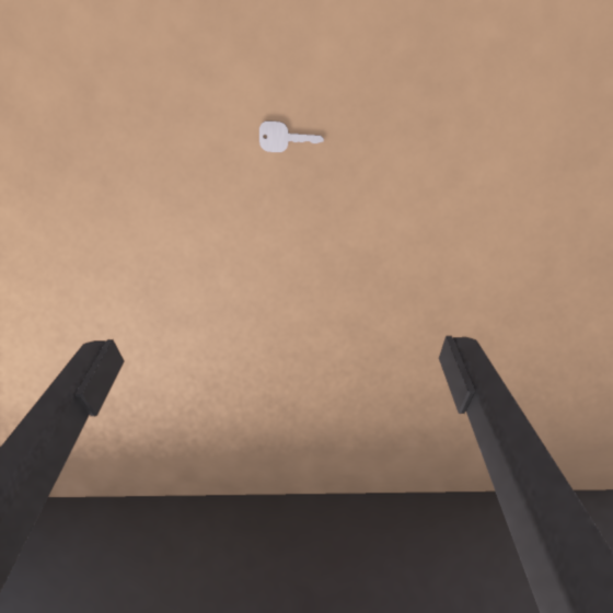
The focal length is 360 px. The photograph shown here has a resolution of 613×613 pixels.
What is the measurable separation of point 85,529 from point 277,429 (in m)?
0.54

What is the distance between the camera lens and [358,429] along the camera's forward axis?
2.032 feet

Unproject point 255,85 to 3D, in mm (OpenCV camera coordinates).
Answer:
(-41, -179, 294)

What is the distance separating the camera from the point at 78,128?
1.054 feet

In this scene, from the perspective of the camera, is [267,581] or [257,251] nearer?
[257,251]

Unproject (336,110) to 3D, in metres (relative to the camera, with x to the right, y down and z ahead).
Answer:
(0.025, -0.165, 0.303)

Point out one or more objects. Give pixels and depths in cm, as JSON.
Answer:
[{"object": "key", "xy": [281, 136], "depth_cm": 31.6}]

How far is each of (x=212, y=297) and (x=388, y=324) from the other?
0.22 metres

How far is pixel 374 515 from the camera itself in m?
0.74

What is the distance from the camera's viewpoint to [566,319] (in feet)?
1.45

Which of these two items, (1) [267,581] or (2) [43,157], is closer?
(2) [43,157]

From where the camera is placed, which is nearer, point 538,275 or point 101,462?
point 538,275

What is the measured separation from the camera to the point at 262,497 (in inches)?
31.51

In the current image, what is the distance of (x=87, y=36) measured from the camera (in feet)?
0.91

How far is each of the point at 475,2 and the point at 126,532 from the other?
3.325 ft

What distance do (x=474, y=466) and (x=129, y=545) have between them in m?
0.72

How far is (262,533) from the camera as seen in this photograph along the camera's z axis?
0.74 meters

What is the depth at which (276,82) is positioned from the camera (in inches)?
11.51
